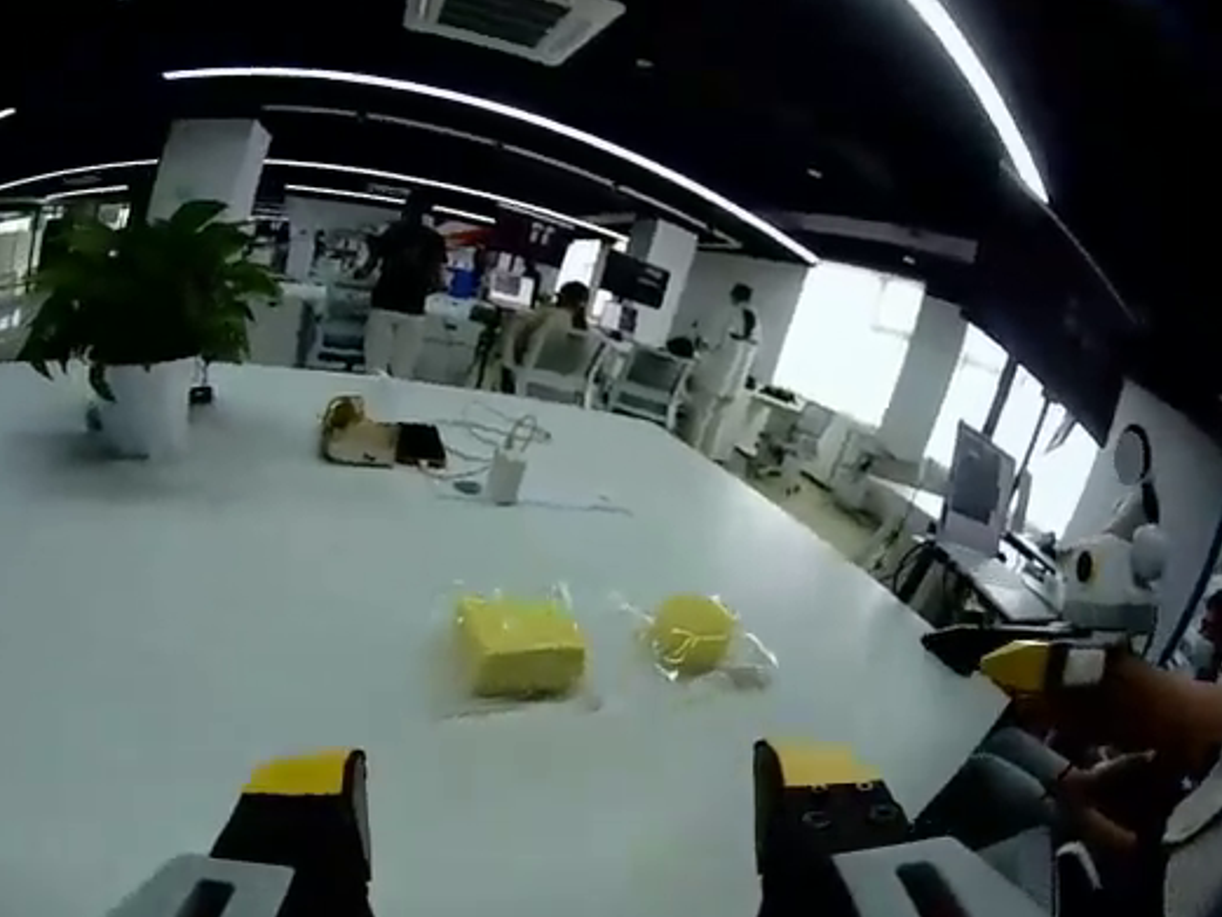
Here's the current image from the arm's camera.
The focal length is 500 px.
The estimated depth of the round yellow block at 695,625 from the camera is 441 millimeters.
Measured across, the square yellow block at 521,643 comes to 91 millimeters.
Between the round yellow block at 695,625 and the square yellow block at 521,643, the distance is 178 millimeters.
